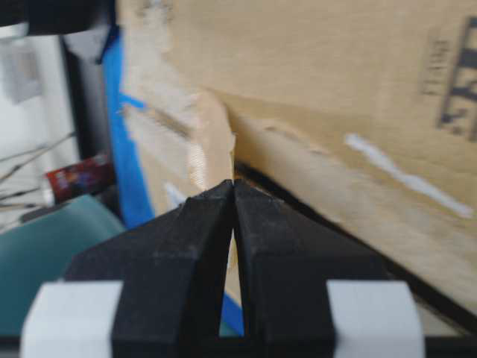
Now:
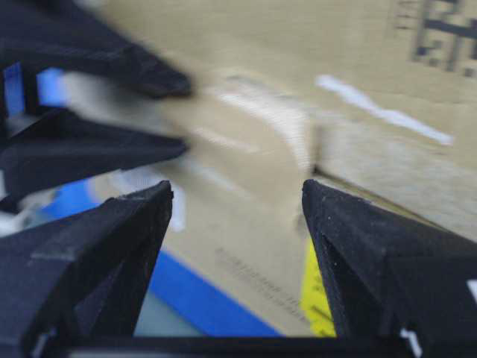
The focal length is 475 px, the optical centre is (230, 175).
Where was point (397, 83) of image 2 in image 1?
[420, 149]
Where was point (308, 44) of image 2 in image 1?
[339, 102]
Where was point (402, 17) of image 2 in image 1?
[430, 83]
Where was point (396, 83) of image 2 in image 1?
[419, 148]
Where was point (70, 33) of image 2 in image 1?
moved
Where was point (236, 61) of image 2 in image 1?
[274, 112]
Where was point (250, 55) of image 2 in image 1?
[286, 108]
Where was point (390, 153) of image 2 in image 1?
[410, 219]
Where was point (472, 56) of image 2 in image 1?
out of view
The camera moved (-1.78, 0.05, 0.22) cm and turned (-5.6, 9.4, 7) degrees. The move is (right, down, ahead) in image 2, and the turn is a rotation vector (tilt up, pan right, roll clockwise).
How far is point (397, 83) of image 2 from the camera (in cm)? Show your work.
Same point in image 1: (420, 149)
Lens distortion: small
Without the rotation = (420, 149) rotated by (5.6, -9.4, -7) degrees = (329, 87)
Shift in x = 329 - 397 = -68 px
Pixels from centre = 329 - 230 = 99 px
Depth = (focal length · move right - pixels from centre · move ahead) / shift = (475 · (-1.78) - 99 · 0.22) / (-68) = (-845.5 - 21.78) / (-68) = -867.28 / (-68) = 12.8 cm
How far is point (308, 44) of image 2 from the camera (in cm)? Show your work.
Same point in image 1: (339, 102)
Lens distortion: small
Without the rotation = (339, 102) rotated by (5.6, -9.4, -7) degrees = (248, 48)
Shift in x = 248 - 308 = -60 px
Pixels from centre = 248 - 230 = 18 px
Depth = (focal length · move right - pixels from centre · move ahead) / shift = (475 · (-1.78) - 18 · 0.22) / (-60) = (-845.5 - 3.96) / (-60) = -849.46 / (-60) = 14.2 cm
